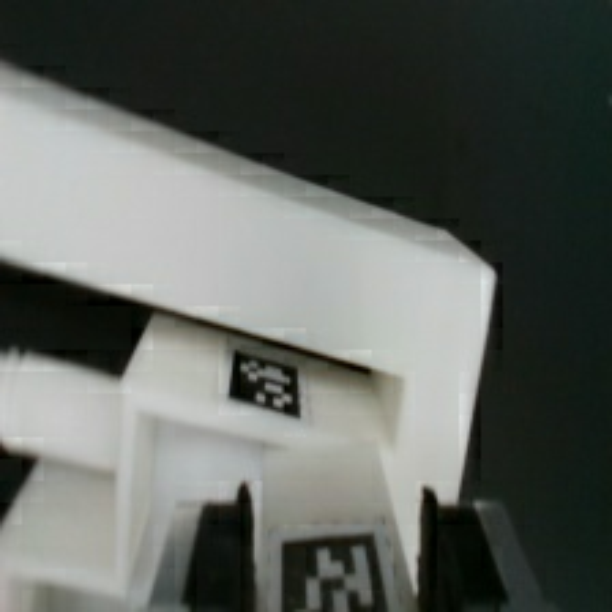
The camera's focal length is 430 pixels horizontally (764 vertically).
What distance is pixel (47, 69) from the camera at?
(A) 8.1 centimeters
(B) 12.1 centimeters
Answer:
B
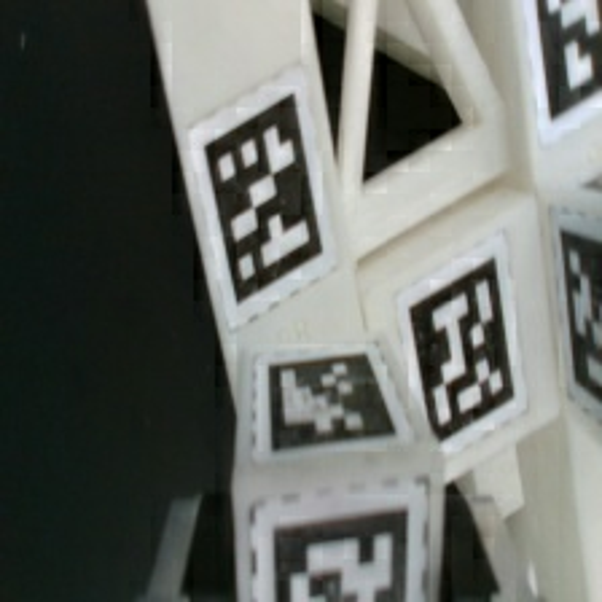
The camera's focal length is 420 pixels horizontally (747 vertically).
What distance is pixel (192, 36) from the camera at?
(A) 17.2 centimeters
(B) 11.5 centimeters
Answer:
B
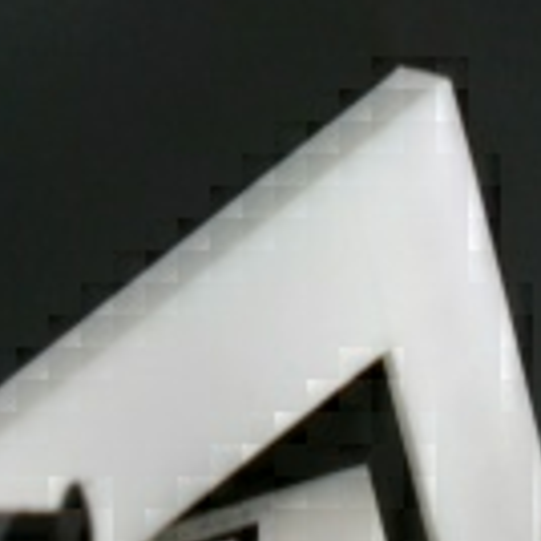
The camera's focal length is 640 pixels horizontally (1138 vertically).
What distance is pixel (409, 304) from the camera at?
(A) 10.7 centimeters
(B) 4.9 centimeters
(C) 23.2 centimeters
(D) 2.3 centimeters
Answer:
A
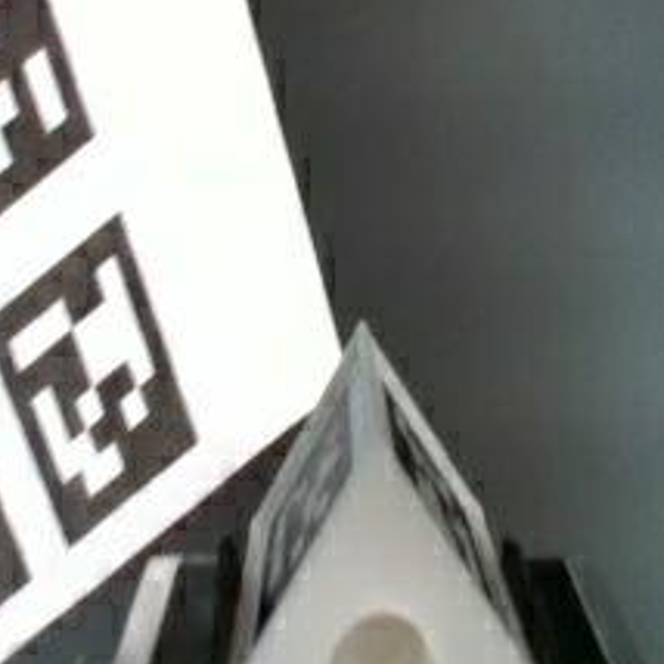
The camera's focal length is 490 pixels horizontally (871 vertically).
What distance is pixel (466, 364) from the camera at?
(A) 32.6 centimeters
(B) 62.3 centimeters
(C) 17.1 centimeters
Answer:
C
